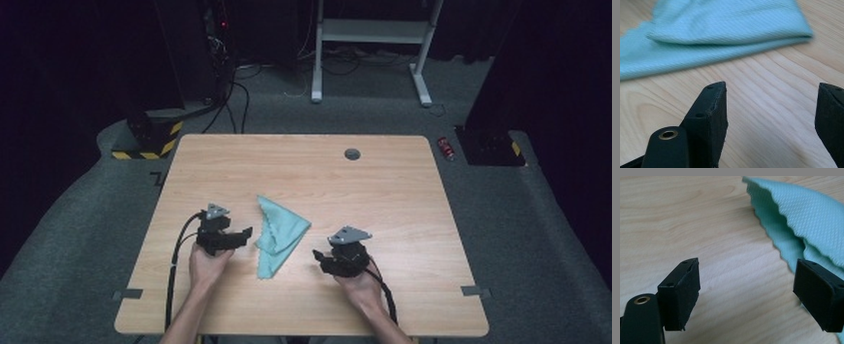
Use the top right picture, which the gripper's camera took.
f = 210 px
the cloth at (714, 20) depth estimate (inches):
6.7
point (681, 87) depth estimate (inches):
6.1
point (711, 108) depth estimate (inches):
3.1
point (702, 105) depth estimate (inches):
3.2
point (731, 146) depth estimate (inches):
5.0
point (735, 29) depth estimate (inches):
6.5
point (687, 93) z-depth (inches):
6.0
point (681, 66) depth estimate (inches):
6.5
